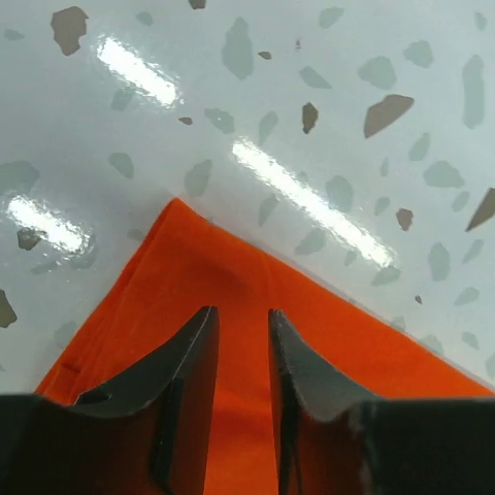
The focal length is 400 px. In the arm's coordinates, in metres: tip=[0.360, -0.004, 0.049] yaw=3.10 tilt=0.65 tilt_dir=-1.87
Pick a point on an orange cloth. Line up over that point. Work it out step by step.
Orange cloth: at (190, 265)
Where the gripper would land: (230, 289)
Error right in the image ≈ -0.018 m
Error up in the image ≈ 0.012 m
Image right, in the arm's axes = (cos(yaw), sin(yaw)) = (cos(3.10), sin(3.10)) = (-0.999, 0.042)
Image up, in the arm's axes = (-sin(yaw), cos(yaw)) = (-0.042, -0.999)
Move = error right × image right + error up × image up = -0.018 × (-0.999, 0.042) + 0.012 × (-0.042, -0.999) = (0.017, -0.013) m
Goal = tip + move = (0.360, -0.004) + (0.017, -0.013) = (0.377, -0.017) m
Distance to move = √(0.017² + (-0.013)²) = 0.021 m
Lined up already (within 0.02 m)? 0.021 ≥ 0.02, so no
